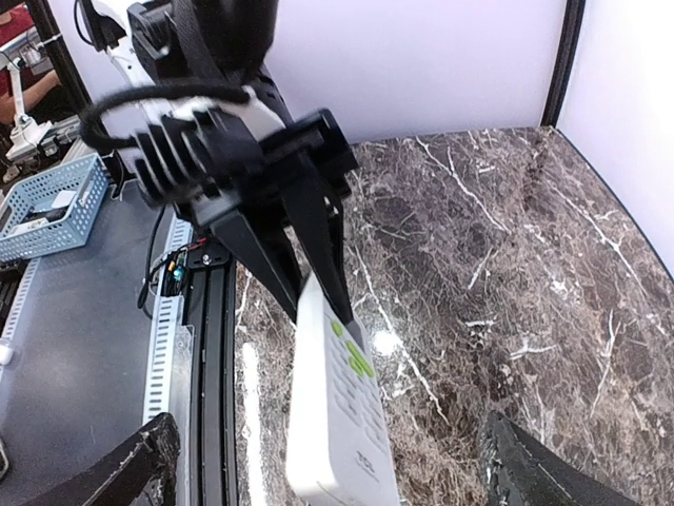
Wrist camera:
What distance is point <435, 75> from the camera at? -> The estimated depth of point <435, 75> from the camera is 64.3 centimetres.
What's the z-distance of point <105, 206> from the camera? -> From where the picture was taken, point <105, 206> is about 66.5 centimetres away.
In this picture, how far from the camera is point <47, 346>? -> The scene depth at point <47, 346> is 46.3 centimetres.
